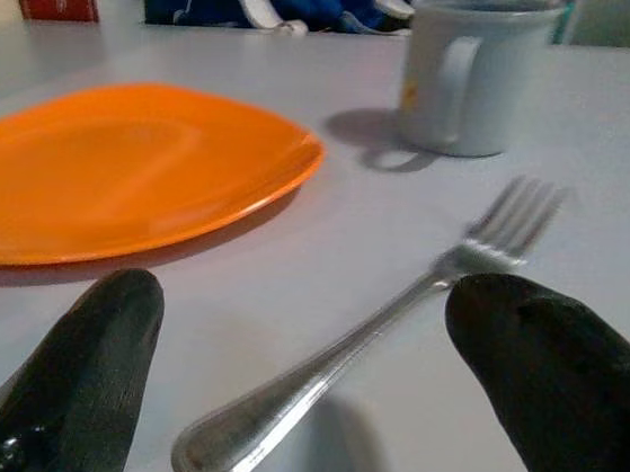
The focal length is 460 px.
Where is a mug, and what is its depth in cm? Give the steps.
Position in the image: (475, 50)
Opposite edges: (407, 62), (527, 81)
Apparent size = √((527 − 407)² + (81 − 62)²) = 121 px
True size ≈ 6.4 cm
Depth = focal length × true size ÷ apparent size = 460 × 6.4 ÷ 121 = 24.3 cm
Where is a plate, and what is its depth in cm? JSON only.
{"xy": [150, 180], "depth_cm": 23.8}
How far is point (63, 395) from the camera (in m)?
0.062
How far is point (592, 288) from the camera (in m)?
0.171
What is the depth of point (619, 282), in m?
0.174
